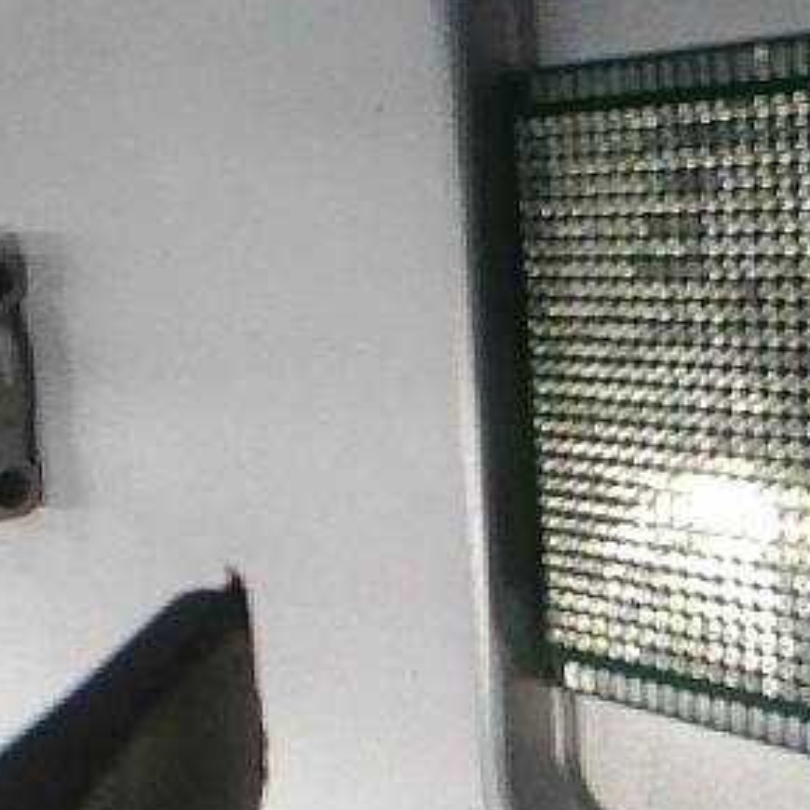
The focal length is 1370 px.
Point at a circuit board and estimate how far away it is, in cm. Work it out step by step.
Position in the image: (744, 252)
Opposite edges: (736, 45), (764, 737)
Span in the image = √((764 - 736)² + (737 - 45)²) = 693 px
True span ≈ 7.8 cm
Distance from the camera = focal length · true span / span in the image = 1370 · 7.8 / 693 = 15.4 cm
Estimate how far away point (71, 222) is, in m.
0.251
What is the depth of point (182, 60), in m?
0.223
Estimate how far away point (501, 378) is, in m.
0.174
